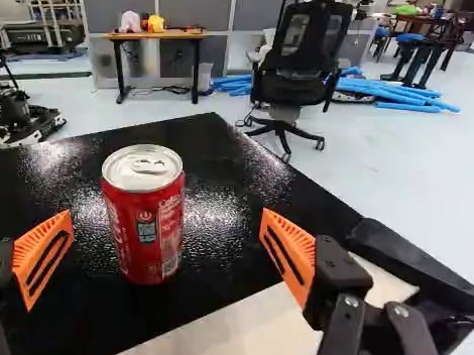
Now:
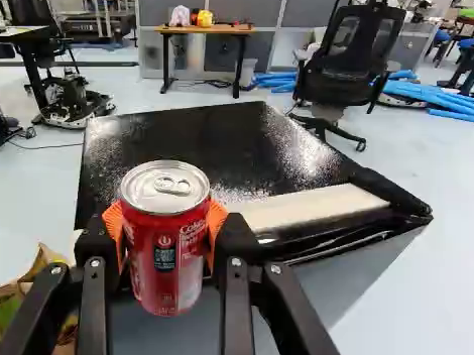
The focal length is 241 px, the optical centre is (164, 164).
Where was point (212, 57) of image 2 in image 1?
[167, 63]
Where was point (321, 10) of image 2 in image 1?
[269, 12]
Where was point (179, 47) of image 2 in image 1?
[132, 54]
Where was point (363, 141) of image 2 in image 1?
[322, 140]
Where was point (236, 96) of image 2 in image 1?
[195, 101]
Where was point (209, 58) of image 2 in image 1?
[164, 65]
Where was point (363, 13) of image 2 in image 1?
[311, 10]
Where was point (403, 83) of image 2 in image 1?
[352, 79]
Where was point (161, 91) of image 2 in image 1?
[118, 101]
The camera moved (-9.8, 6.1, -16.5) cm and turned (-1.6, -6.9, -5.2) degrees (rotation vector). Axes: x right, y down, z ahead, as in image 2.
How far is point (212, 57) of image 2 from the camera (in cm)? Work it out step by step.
Same point in image 1: (167, 63)
Lens distortion: small
With the camera's turn undone = (167, 63) rotated by (1.6, 6.9, 5.2) degrees = (206, 56)
Shift in x = 206 - 212 = -6 px, too small to triangulate
Depth by eye: about 309.5 cm
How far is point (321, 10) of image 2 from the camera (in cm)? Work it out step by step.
Same point in image 1: (269, 12)
Lens distortion: small
With the camera's turn undone = (269, 12) rotated by (1.6, 6.9, 5.2) degrees = (323, 4)
Shift in y = 4 - 10 = -6 px, too small to triangulate
Depth by eye: about 261.3 cm
